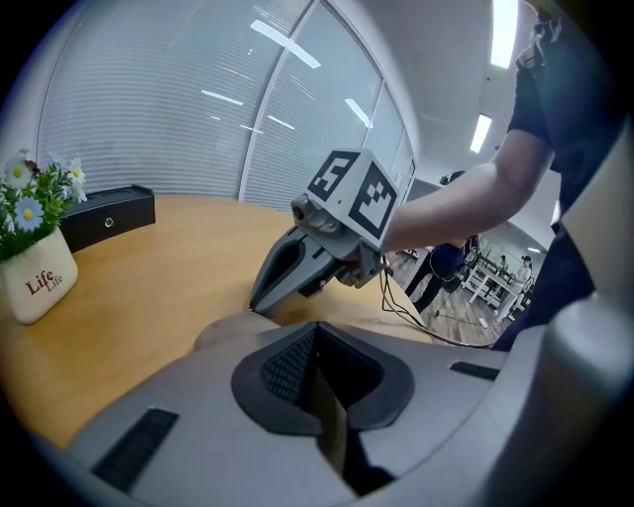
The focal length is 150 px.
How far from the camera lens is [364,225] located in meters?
0.121

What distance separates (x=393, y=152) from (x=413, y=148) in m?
1.123

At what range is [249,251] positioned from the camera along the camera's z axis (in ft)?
0.984

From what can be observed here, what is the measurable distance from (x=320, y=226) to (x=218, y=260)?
205 mm

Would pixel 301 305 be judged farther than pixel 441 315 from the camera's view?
No

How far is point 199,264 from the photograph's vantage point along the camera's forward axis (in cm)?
21.0

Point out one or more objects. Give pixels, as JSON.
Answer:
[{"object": "case", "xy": [223, 335]}]

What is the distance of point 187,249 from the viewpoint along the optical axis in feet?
0.763

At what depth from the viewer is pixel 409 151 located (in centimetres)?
241.0

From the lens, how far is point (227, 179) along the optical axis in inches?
28.07

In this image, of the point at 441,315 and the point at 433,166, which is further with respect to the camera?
the point at 433,166

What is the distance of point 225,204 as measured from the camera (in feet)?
1.862

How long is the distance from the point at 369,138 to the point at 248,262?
1867 mm

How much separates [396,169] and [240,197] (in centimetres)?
266.9

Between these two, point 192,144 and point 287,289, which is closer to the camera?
point 287,289

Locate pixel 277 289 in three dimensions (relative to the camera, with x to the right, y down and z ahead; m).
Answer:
(-0.038, 0.038, 0.143)

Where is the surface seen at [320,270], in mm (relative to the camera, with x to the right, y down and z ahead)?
(4, 18, 133)

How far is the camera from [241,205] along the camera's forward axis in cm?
62.1
